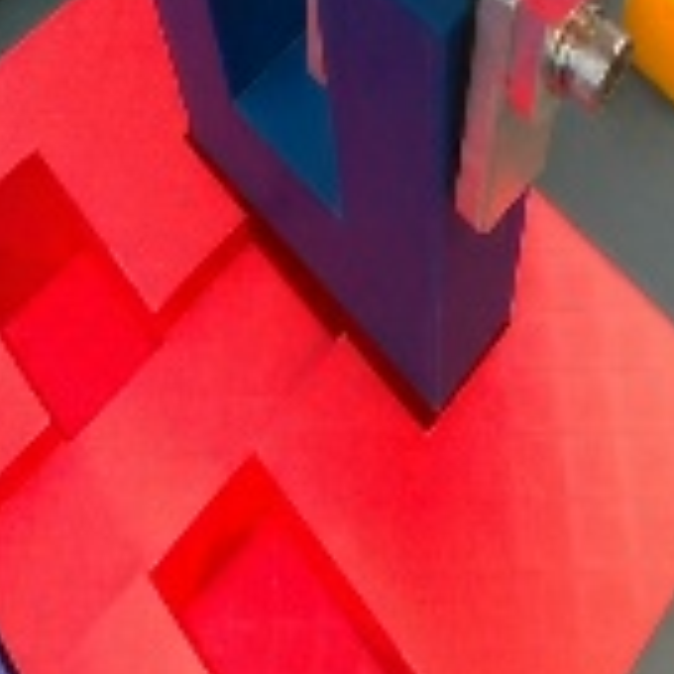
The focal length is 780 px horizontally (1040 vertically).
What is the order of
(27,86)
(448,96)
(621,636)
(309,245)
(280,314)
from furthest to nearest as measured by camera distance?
(27,86) > (280,314) > (309,245) > (621,636) > (448,96)

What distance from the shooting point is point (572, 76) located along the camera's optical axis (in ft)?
0.355

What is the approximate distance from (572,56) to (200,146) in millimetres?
151

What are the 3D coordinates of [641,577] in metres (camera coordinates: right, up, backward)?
(0.073, -0.043, -0.185)

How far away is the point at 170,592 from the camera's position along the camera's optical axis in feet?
0.720

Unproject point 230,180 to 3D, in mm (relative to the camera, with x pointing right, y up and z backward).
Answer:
(-32, 35, -233)

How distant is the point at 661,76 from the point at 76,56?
218 mm

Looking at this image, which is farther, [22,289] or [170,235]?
[22,289]

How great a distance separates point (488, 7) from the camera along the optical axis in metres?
0.111

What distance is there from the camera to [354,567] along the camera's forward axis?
192 millimetres

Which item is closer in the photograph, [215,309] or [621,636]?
[621,636]

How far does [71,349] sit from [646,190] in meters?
0.211

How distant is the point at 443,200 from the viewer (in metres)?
0.138

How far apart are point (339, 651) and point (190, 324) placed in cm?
8.2

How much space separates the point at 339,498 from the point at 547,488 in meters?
0.052

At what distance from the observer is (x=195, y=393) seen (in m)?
0.220

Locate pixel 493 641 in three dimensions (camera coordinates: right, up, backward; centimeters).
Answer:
(3.7, -5.3, -18.3)

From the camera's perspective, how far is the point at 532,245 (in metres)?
0.219

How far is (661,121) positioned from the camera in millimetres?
295

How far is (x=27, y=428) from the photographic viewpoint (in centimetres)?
21.0

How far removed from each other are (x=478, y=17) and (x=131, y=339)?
0.592 feet

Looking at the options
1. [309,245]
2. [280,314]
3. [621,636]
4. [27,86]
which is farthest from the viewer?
[27,86]

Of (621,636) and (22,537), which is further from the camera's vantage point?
(22,537)
